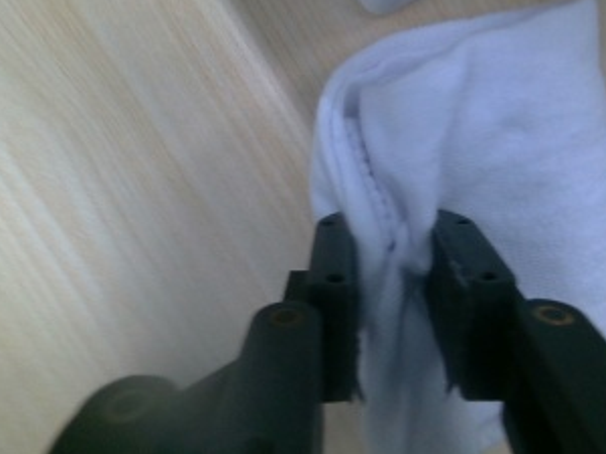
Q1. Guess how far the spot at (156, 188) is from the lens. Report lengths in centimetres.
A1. 13.1 cm or so.

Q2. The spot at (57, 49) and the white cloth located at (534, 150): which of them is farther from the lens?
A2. The spot at (57, 49) is further away.

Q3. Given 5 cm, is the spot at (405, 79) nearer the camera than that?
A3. no

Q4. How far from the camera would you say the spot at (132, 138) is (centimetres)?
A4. Estimated at 13.0 cm.

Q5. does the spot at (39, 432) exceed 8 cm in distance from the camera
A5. yes

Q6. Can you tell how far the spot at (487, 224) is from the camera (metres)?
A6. Around 0.107 m.

